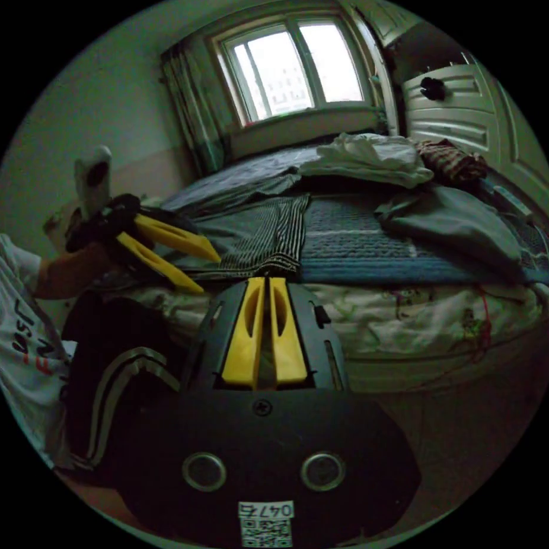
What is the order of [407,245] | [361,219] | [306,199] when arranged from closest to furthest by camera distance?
1. [407,245]
2. [361,219]
3. [306,199]

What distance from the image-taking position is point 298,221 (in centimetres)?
61.3

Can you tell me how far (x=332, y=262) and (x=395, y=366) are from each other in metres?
0.292

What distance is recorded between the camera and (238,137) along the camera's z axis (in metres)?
2.828

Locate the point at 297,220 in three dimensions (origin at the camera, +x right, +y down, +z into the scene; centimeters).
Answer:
(8.8, -20.9, 62.2)

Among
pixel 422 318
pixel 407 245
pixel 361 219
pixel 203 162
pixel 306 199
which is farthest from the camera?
pixel 203 162

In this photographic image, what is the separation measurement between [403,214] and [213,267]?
650mm

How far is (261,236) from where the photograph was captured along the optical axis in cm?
60.1

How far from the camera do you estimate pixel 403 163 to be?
0.474m

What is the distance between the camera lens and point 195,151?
269.7 cm

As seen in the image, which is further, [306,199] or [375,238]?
[306,199]

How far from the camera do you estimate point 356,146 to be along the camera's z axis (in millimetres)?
602

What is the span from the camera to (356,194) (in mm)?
673

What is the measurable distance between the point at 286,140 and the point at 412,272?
12.171 feet

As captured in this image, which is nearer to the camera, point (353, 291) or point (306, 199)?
point (353, 291)

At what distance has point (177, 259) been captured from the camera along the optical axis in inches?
25.13

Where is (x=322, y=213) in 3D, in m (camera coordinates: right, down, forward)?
(0.192, -0.245, 0.633)

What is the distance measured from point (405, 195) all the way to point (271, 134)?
344.4cm

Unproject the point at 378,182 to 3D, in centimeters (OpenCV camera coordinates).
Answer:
(45.0, -40.1, 58.2)

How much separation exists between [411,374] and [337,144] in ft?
3.217

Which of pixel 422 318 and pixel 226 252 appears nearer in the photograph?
pixel 422 318

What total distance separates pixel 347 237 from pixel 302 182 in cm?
56.8

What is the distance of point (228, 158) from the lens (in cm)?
322.0
